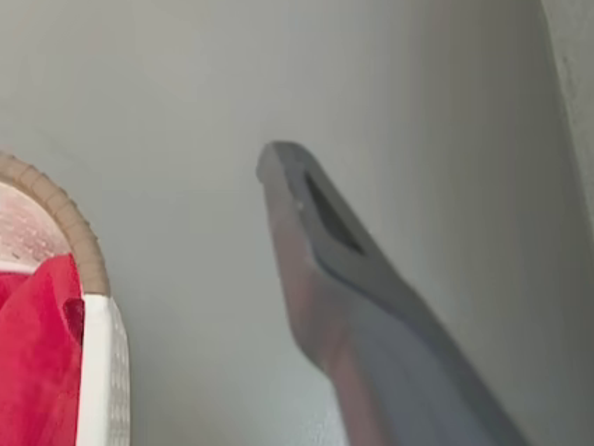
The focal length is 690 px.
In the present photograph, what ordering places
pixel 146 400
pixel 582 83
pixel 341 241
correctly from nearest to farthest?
pixel 341 241 < pixel 582 83 < pixel 146 400

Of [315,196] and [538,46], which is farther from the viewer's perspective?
[538,46]

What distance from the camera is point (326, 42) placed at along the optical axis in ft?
1.363

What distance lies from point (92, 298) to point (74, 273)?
5.1 cm

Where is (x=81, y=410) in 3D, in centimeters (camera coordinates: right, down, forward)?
(-6.8, 6.1, 22.0)

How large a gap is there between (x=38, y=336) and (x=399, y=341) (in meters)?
0.242

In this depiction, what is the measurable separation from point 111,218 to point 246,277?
8.1 cm

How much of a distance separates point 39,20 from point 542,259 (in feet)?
1.040

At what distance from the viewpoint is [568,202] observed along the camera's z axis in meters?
0.387

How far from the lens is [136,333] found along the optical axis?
364mm

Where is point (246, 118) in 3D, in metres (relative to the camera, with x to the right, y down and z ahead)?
(-0.028, -0.059, 0.400)

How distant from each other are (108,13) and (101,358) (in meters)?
0.270

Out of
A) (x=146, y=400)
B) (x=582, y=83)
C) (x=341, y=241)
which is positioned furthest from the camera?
(x=146, y=400)

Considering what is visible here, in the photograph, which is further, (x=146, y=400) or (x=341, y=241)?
(x=146, y=400)

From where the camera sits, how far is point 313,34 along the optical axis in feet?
1.368

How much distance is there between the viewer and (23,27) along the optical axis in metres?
0.416

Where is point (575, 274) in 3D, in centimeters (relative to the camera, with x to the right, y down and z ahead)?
(12.7, 2.2, 37.7)

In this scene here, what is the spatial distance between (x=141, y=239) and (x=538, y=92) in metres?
0.226

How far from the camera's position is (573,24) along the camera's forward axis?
27.4 centimetres

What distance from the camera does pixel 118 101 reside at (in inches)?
15.82

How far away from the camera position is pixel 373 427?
76 mm

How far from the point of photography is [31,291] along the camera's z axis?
0.291m
